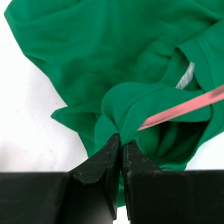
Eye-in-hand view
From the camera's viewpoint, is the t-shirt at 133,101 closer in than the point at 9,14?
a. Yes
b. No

a.

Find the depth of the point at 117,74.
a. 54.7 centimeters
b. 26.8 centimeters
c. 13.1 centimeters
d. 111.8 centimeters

b.

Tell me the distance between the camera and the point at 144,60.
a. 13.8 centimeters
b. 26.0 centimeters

b.

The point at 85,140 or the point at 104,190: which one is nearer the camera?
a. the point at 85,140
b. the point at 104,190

b.

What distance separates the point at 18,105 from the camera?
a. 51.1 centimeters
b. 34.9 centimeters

b.

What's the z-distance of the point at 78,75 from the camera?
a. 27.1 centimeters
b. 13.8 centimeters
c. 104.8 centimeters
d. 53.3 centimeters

a.

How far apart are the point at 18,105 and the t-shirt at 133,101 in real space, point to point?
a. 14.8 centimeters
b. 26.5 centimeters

b.

